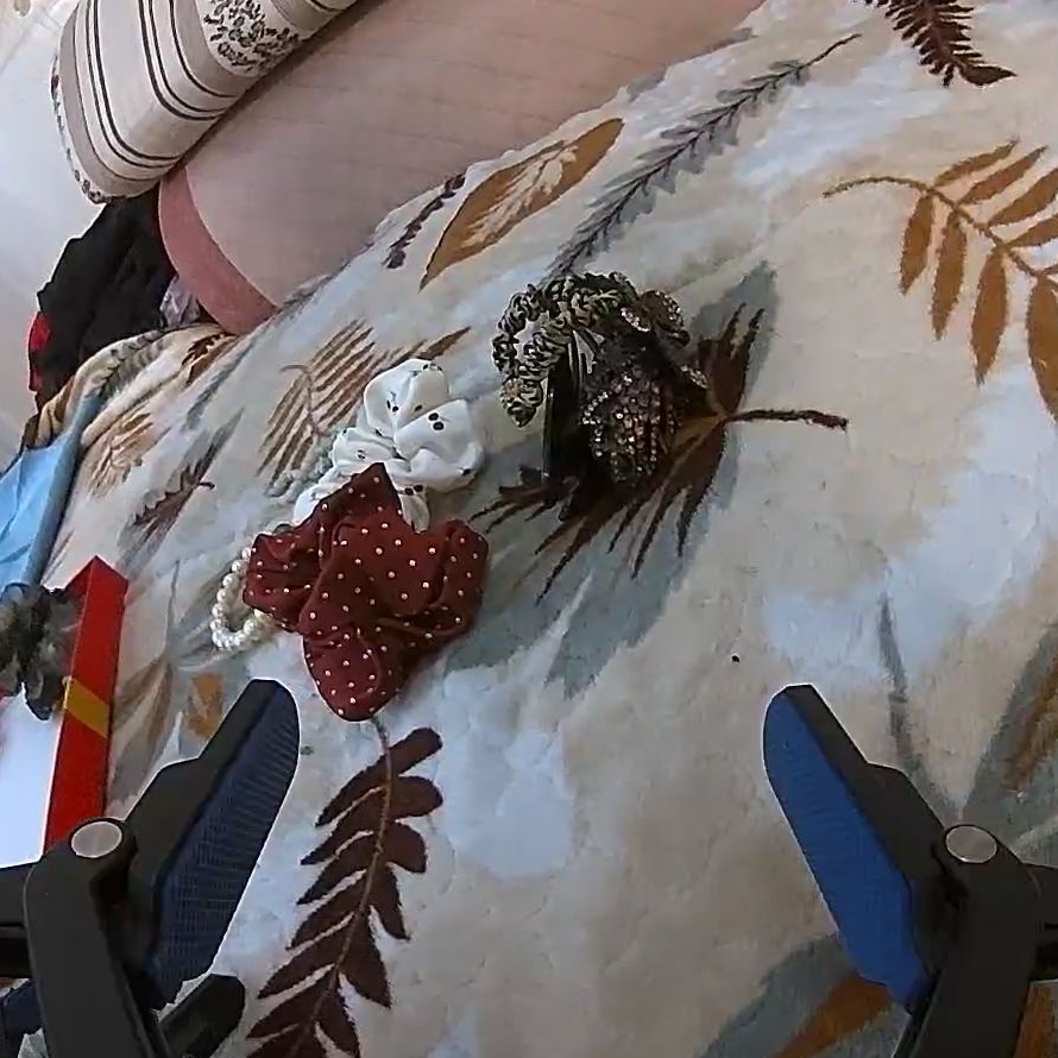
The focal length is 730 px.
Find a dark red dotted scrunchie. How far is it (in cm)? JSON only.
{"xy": [376, 586], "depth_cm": 22.6}
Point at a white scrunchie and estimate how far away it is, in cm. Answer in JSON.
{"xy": [411, 417], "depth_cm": 28.6}
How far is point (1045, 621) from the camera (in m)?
0.125
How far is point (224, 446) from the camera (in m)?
0.477
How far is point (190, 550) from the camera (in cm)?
39.9
